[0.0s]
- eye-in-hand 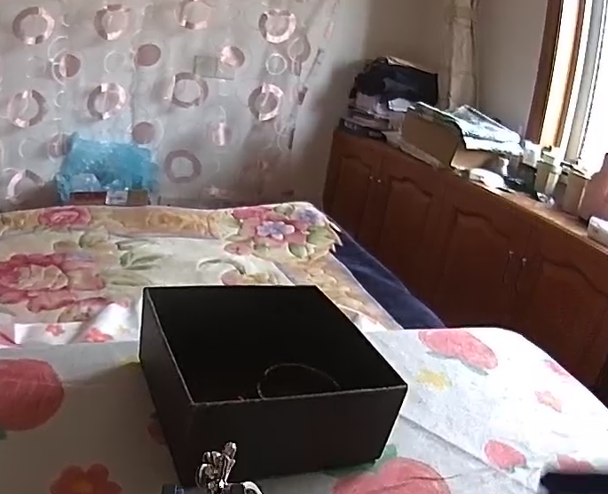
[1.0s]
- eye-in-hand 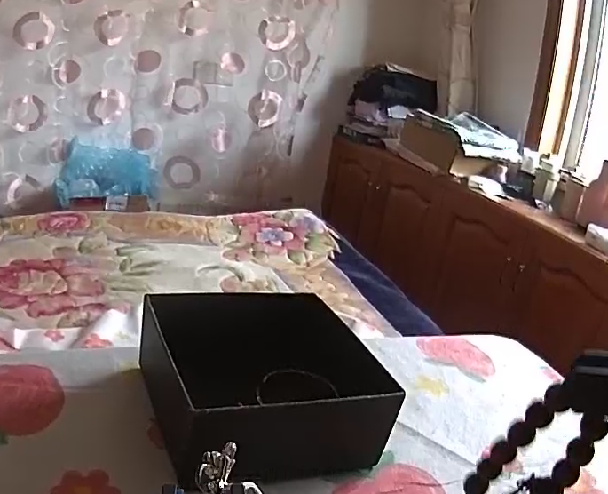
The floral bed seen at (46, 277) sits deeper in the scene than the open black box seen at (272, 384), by 0.73 m.
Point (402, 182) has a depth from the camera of 2.07 m.
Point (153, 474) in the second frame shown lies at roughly 0.27 m from the camera.
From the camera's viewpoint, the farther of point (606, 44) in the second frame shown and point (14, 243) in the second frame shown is point (606, 44) in the second frame shown.
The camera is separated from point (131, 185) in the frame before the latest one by 2.00 m.
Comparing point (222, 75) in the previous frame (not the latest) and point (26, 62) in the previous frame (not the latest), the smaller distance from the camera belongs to point (26, 62) in the previous frame (not the latest).
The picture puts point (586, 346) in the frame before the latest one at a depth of 1.34 m.
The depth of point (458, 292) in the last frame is 1.80 m.
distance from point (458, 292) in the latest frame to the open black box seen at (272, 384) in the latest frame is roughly 1.53 m
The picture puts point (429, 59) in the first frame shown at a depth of 2.35 m.
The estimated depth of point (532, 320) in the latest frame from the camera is 1.52 m.
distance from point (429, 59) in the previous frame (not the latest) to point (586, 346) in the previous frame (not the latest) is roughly 1.50 m
